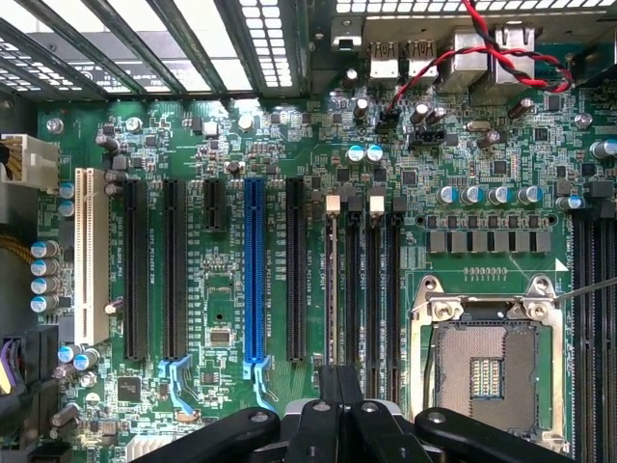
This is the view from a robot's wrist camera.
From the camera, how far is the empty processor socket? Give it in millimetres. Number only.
190
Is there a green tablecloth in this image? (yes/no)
No
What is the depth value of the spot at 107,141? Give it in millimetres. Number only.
187
